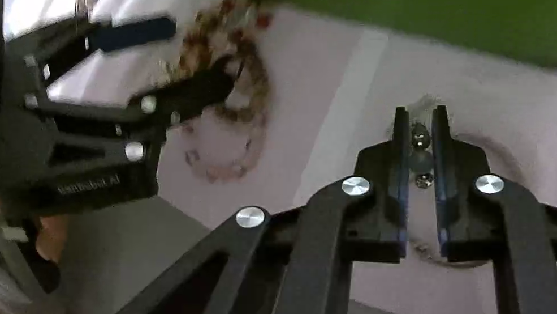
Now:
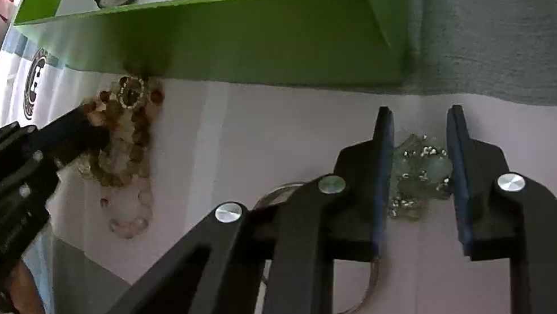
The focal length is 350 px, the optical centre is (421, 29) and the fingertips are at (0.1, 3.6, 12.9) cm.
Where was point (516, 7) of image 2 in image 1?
out of view
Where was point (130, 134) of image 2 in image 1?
[227, 55]
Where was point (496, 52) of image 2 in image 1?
out of view
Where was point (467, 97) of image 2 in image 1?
out of view
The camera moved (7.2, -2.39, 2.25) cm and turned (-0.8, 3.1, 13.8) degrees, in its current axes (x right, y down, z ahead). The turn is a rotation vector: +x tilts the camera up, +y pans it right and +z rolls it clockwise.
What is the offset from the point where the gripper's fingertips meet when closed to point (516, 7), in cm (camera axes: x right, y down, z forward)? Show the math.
In image 1: out of view, so can't triangulate
Depth ~ 16.0 cm
Right of the camera ~ 4.5 cm
Down from the camera ~ -1.0 cm
From the fingertips = (right, down, depth) - fingertips = (4.5, -1.0, 16.0) - (0.1, 3.6, 12.9) = (4.4, -4.6, 3.1) cm
Would closing now pinch that exact spot? no
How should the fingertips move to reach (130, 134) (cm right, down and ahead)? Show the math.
In image 1: (227, 55)
Lens distortion: too large to triangulate
Depth ~ 13.8 cm
Right of the camera ~ -16.3 cm
Down from the camera ~ 5.9 cm
From the fingertips = (right, down, depth) - fingertips = (-16.3, 5.9, 13.8) - (0.1, 3.6, 12.9) = (-16.4, 2.3, 0.9) cm
Would closing now pinch that exact spot? no
